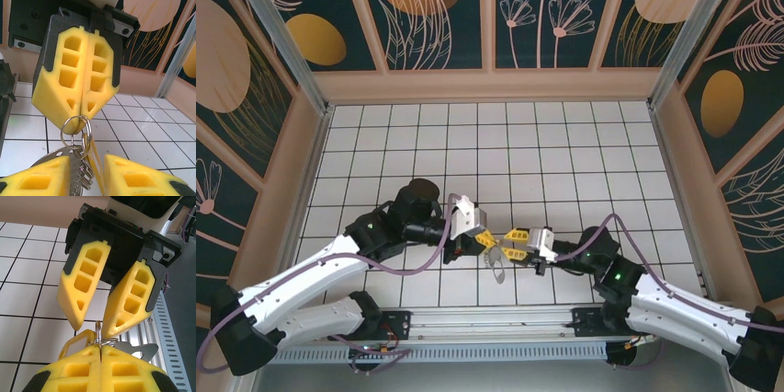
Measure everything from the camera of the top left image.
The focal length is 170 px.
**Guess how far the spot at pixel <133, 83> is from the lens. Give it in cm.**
87.3

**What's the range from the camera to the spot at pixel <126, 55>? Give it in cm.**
79.0

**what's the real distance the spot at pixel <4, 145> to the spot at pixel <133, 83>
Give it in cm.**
66.3

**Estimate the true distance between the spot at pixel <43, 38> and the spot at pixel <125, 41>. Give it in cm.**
7.4

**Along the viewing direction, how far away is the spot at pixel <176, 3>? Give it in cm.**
74.2

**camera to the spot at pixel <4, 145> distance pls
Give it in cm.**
35.8

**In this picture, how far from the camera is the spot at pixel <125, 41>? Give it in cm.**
16.0

